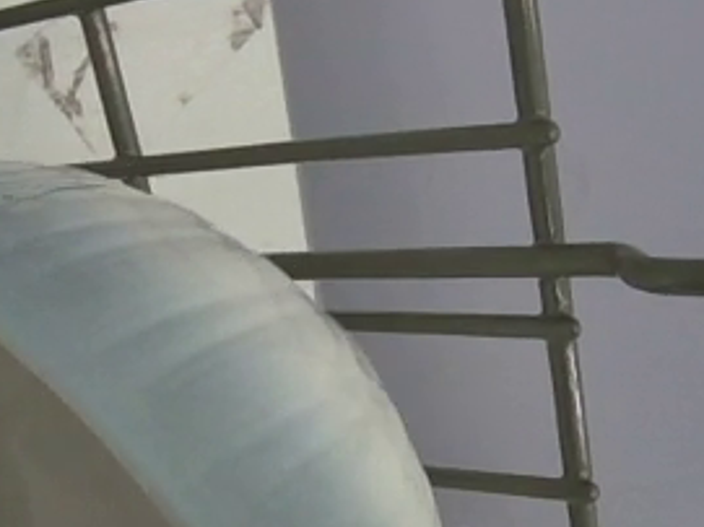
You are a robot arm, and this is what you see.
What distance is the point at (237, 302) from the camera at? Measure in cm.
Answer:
It's 10.9 centimeters away.
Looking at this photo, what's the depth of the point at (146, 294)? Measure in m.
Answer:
Estimated at 0.102 meters.
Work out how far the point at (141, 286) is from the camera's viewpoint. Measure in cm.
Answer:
The camera is 10.3 centimeters from the point at (141, 286).
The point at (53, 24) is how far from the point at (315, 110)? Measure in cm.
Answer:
The distance is about 15.1 centimeters.
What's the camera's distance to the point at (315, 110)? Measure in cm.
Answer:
Its depth is about 41.3 centimeters.
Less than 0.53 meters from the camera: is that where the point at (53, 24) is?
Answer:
yes
